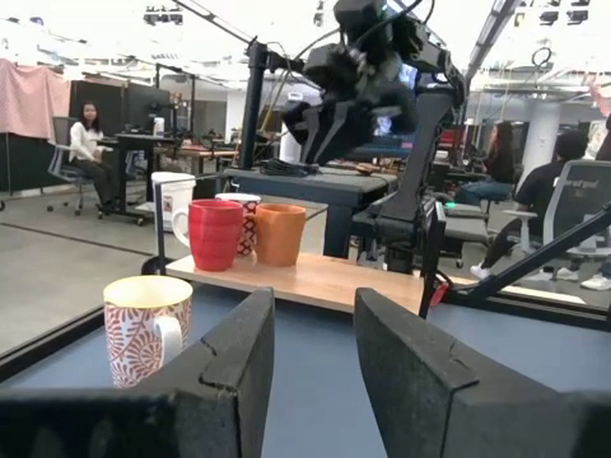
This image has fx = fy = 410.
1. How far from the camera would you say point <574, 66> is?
~4.422m.
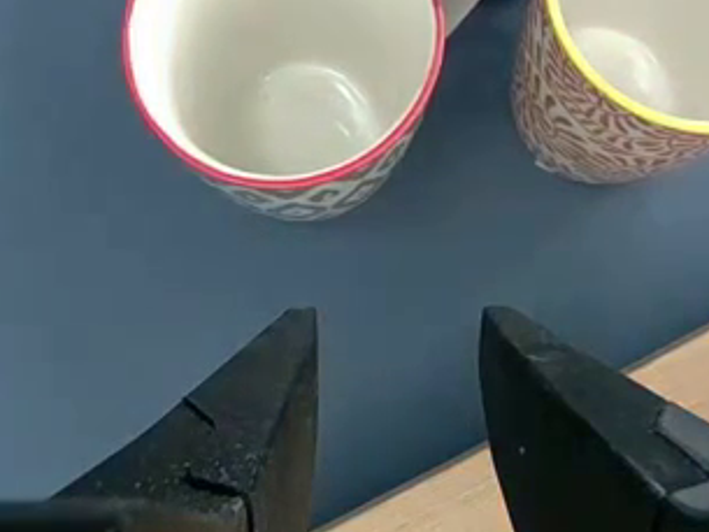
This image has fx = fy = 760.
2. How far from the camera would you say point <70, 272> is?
~0.296m.
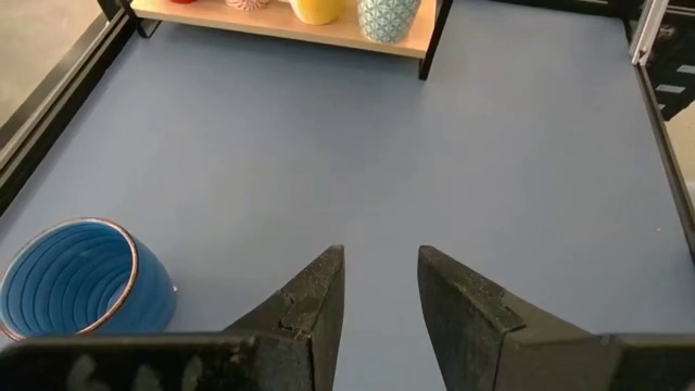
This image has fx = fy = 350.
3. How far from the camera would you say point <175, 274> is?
~0.336m.
